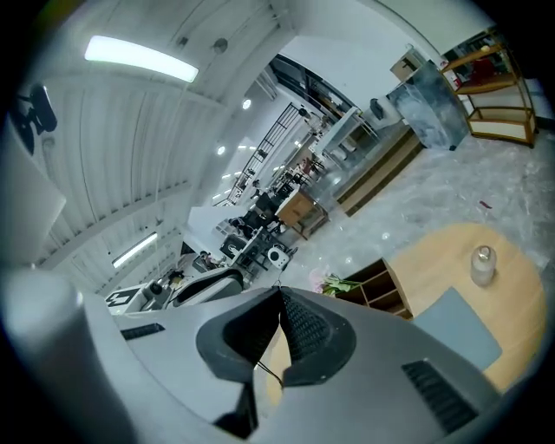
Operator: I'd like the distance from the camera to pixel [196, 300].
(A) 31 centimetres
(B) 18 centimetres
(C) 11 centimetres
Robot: C
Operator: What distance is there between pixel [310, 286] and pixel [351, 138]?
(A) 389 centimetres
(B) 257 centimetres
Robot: A
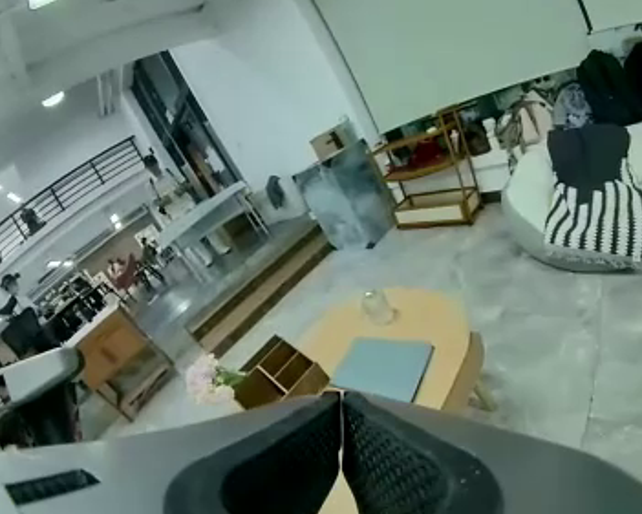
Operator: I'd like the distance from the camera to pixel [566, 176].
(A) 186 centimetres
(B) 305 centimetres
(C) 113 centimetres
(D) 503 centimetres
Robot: C
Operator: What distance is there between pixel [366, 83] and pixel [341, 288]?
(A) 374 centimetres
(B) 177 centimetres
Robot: B
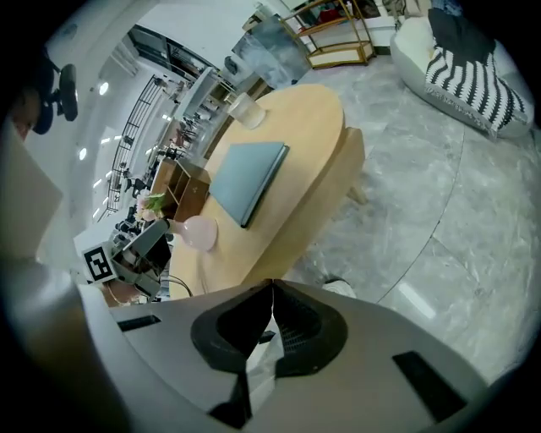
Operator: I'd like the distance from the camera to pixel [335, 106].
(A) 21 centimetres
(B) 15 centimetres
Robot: B
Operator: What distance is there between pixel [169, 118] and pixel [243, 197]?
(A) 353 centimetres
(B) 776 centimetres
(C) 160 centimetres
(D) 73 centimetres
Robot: B
